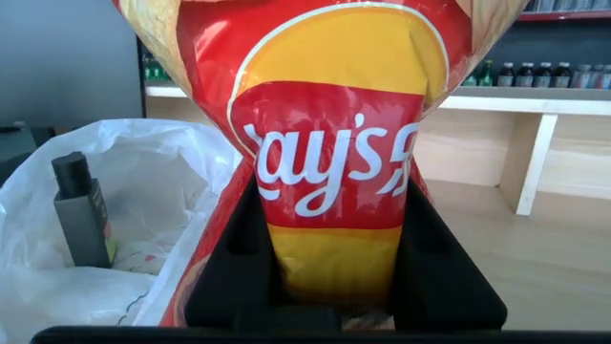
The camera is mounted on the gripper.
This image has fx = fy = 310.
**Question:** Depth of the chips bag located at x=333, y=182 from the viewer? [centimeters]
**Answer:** 6.8 cm

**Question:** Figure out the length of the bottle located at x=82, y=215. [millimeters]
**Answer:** 138 mm

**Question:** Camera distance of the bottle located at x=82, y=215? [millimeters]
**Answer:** 362 mm

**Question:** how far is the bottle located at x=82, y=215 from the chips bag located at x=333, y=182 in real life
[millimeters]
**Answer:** 398 mm

